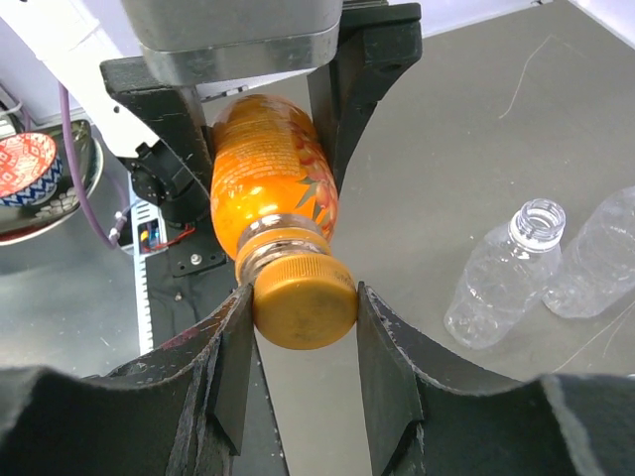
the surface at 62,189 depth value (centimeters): 53.3
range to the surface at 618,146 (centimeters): 53.0
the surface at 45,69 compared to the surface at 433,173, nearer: surface at 433,173
